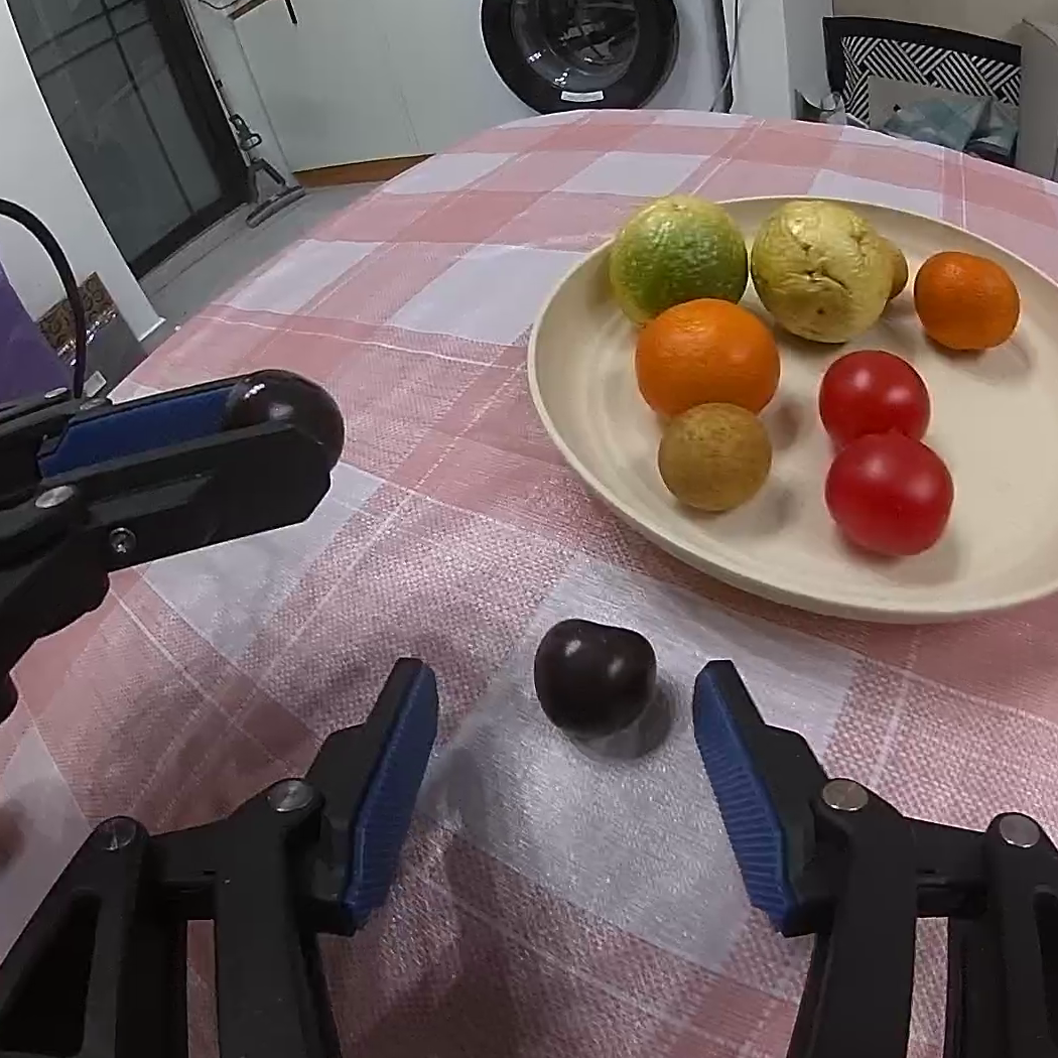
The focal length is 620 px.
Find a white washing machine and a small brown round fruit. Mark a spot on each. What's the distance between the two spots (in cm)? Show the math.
White washing machine: at (581, 21), depth ≈ 115.2 cm
Small brown round fruit: at (716, 453), depth ≈ 13.9 cm
Gap across the image ≈ 123.3 cm
Depth gap = 115.2 - 13.9 = 101.3 cm
Total distance = sqrt(gap across the image^2 + depth gap^2) = sqrt(123.3^2 + 101.3^2) = 159.6 cm
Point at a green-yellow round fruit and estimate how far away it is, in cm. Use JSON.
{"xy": [679, 254], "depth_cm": 17.4}
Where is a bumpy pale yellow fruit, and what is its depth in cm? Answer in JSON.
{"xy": [822, 270], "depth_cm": 16.0}
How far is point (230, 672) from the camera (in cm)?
15.8
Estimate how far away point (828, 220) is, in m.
0.158
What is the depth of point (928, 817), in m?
0.101
